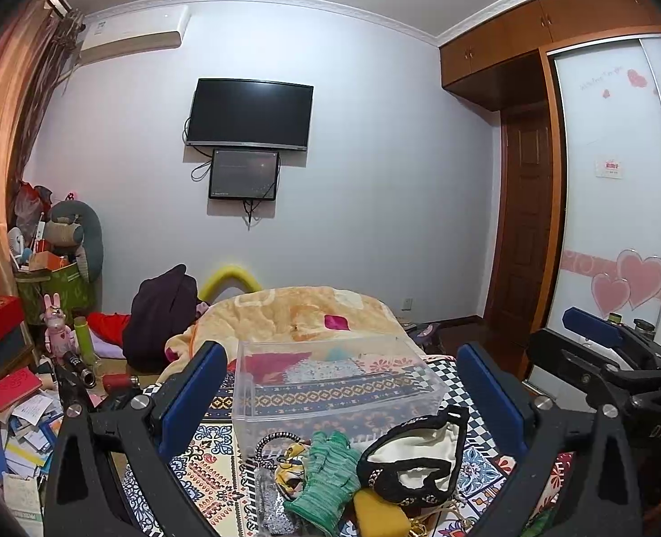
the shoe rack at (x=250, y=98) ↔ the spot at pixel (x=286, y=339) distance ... shoe rack not visible
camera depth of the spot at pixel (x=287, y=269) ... 1725 mm
